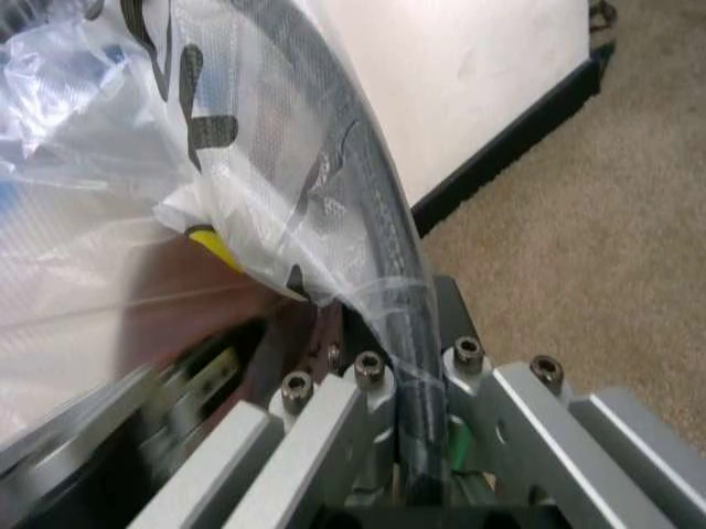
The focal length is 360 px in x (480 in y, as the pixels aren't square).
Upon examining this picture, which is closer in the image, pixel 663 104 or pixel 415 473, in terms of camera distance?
pixel 415 473

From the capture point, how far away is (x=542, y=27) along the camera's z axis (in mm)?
471

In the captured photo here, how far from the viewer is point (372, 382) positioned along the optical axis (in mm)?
88

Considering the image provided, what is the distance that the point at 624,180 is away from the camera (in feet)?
1.502

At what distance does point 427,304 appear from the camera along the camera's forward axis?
8.8 cm

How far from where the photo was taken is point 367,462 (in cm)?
8.9

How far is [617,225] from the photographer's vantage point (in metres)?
0.437

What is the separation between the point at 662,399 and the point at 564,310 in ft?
0.363

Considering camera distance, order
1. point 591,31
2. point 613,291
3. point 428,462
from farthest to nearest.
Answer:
point 591,31
point 613,291
point 428,462

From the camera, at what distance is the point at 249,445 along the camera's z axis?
0.069m

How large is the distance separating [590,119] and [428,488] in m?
0.589

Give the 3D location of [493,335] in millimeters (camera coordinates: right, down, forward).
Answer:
(182, 65, 454)

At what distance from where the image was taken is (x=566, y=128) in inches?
21.19

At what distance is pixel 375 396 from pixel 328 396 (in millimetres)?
15

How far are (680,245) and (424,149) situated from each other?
0.304 meters

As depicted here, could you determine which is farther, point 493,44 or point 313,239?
point 493,44

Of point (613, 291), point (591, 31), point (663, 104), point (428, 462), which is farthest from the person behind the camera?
point (591, 31)

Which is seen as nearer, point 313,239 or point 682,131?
point 313,239

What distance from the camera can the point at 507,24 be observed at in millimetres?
456

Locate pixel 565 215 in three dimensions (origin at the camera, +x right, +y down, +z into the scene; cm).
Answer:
(28.9, -5.3, 47.8)

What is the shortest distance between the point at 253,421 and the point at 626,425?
0.072m

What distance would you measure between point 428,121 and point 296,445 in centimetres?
47.2

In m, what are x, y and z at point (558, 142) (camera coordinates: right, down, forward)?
(0.314, -0.141, 0.534)
